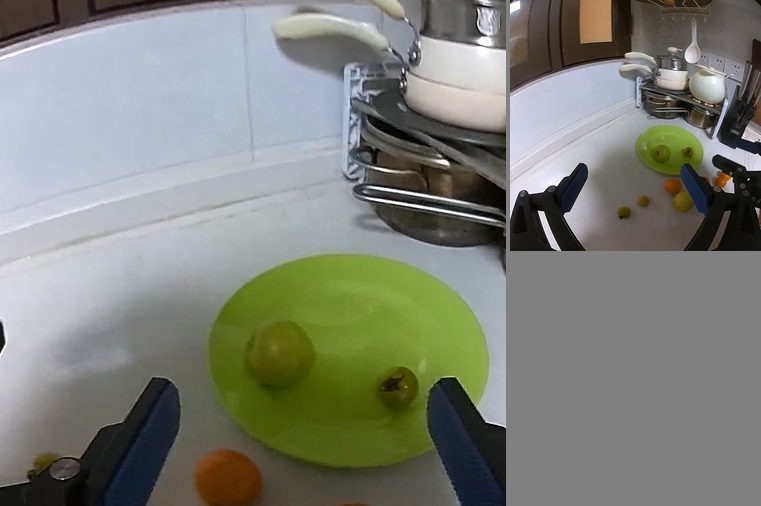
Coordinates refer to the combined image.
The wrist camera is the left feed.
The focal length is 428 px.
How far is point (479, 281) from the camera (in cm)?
41.0
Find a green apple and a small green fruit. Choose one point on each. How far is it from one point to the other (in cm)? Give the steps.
Green apple: at (279, 353), depth ~ 28.5 cm
Small green fruit: at (398, 388), depth ~ 27.5 cm
Offset in the image plane ~ 8.4 cm
Depth offset = 28.5 - 27.5 = 1.0 cm
Total distance = sqrt(offset in the image plane**2 + depth offset**2) = sqrt(8.4**2 + 1.0**2) = 8.5 cm
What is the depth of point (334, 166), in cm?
57.1
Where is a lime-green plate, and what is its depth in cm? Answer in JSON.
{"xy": [367, 289], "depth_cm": 39.0}
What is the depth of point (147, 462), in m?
0.086
